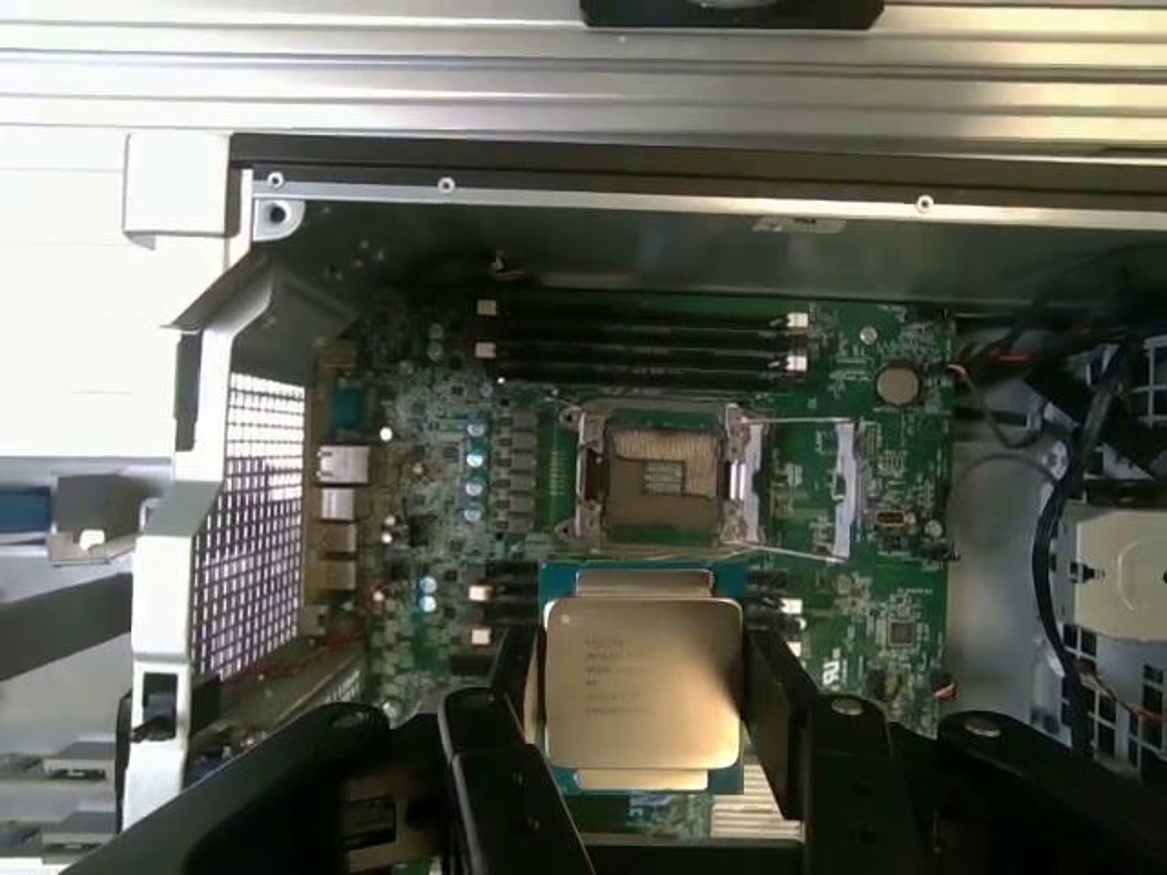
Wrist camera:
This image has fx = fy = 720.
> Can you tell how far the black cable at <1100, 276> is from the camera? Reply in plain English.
The z-distance from the camera to the black cable at <1100, 276> is 10.8 inches.
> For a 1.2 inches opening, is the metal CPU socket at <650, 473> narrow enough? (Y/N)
N
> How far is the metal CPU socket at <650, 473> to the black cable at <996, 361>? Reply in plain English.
The 3D distance between the metal CPU socket at <650, 473> and the black cable at <996, 361> comes to 7.1 inches.
